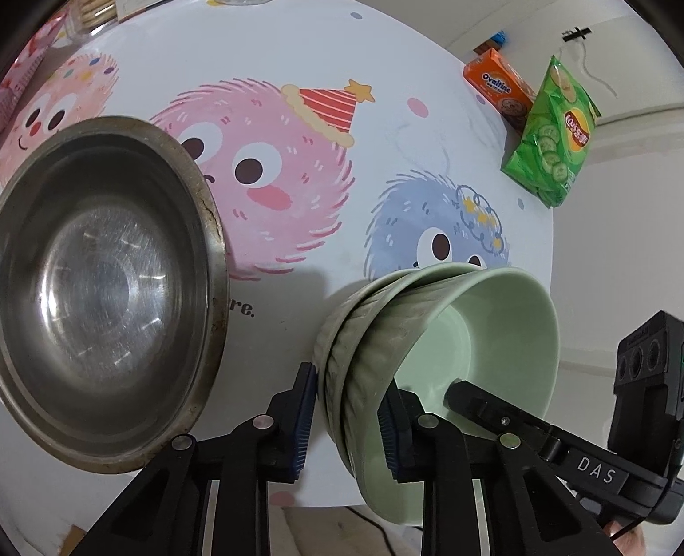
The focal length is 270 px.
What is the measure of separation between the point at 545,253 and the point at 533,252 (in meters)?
0.037

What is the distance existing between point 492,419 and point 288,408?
108mm

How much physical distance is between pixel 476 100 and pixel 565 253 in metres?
0.637

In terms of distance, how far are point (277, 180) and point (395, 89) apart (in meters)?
0.160

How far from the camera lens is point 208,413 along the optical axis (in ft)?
0.484

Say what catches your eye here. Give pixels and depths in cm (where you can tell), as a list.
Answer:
- Ovaltine box (499, 90): 25.6 cm
- big steel bowl (100, 290)
- counter (299, 54)

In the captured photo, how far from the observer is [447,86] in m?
0.251

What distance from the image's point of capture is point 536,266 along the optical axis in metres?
0.288

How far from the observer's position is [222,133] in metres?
0.161

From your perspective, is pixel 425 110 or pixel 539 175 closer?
pixel 425 110

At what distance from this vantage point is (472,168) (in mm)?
249

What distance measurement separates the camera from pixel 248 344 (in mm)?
162

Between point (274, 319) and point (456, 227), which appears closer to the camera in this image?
point (274, 319)

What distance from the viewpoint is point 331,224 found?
0.187 m

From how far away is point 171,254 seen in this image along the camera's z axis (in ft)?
0.454

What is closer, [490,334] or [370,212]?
[490,334]

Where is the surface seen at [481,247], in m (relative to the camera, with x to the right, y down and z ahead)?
(0.138, -0.033, 0.245)

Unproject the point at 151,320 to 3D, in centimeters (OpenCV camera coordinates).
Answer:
(-11.7, 2.3, 13.6)
